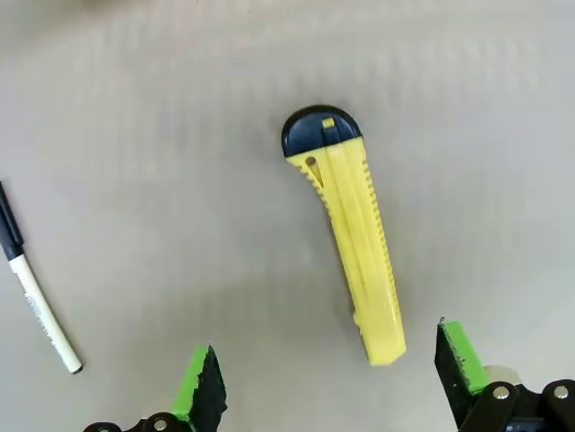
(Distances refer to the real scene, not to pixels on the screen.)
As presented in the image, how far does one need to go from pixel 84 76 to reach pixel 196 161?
0.084 m

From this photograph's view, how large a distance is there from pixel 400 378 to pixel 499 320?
0.241ft

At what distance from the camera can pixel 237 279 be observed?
21.7cm

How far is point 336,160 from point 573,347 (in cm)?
22.0

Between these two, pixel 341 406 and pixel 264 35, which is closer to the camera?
pixel 264 35

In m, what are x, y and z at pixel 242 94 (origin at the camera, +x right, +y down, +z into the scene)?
(-0.023, -0.061, 0.193)

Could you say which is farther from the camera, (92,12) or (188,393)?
(92,12)

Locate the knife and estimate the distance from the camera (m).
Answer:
(351, 232), 0.193 m

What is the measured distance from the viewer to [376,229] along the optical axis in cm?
19.3

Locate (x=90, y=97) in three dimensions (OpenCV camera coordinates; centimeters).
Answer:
(-11.0, -6.7, 19.7)

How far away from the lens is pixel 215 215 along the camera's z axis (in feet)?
0.686

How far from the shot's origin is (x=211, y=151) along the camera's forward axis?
20.1 centimetres

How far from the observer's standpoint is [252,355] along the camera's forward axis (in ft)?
0.751

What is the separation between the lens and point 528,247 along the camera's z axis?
0.204 metres

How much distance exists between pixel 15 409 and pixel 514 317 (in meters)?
0.401

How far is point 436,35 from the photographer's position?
18.0 cm

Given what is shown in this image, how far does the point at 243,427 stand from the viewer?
245mm
